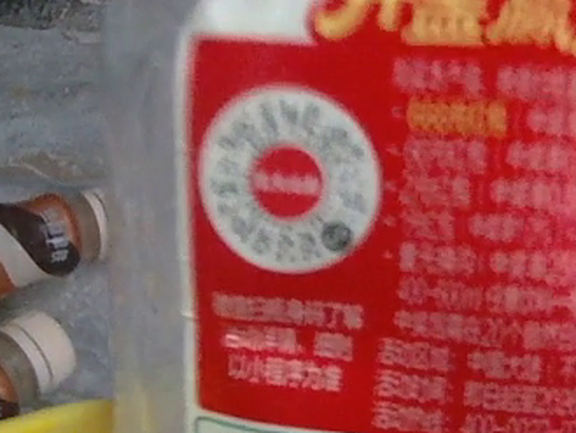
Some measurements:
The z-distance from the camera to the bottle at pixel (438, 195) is 5.8 cm.
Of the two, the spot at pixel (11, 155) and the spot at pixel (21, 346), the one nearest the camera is the spot at pixel (21, 346).
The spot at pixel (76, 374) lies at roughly 31.9 cm from the camera.
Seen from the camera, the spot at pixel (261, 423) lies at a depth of 6.7 cm.
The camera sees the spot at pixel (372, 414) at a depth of 6.4 cm.
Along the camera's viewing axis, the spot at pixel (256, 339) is 6.6 cm out.
